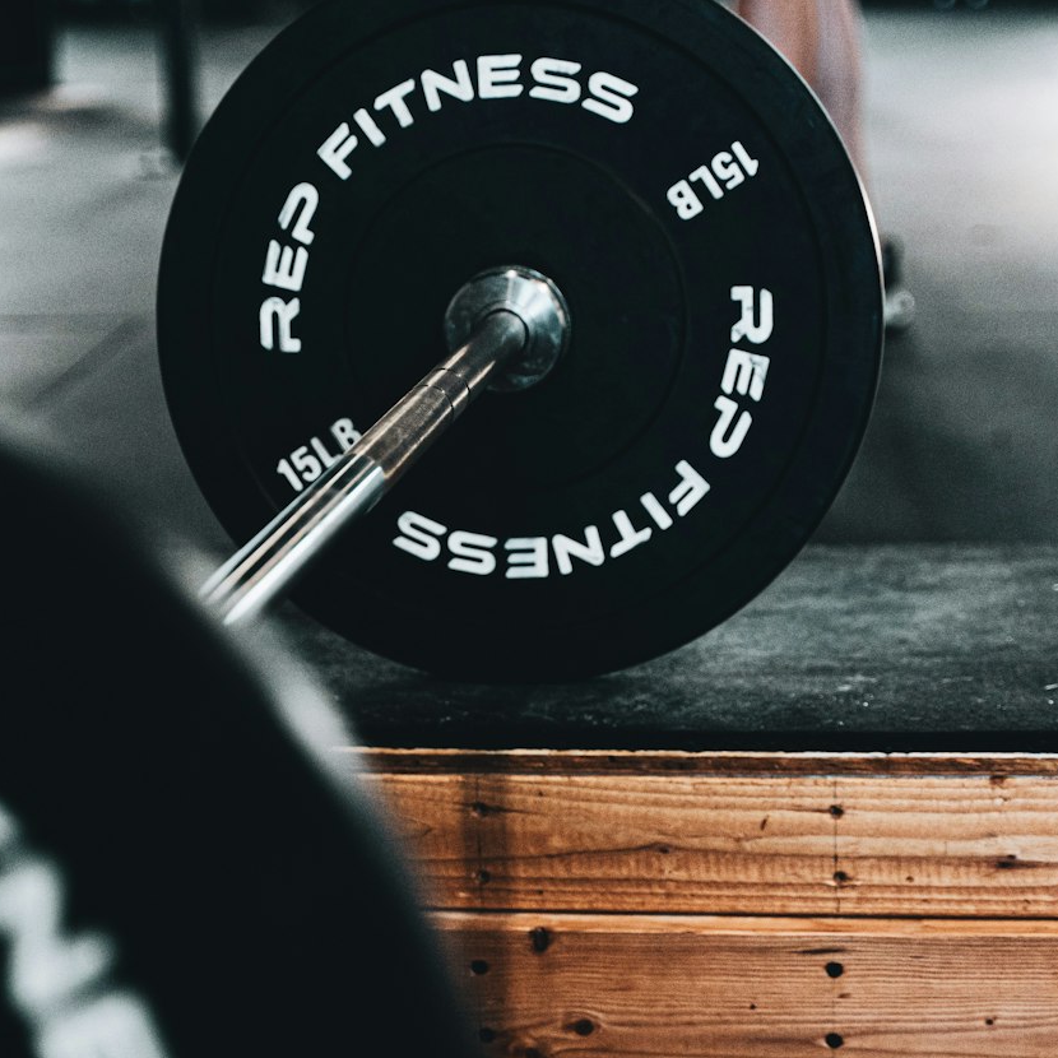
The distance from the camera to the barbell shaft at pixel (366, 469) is 240 centimetres.
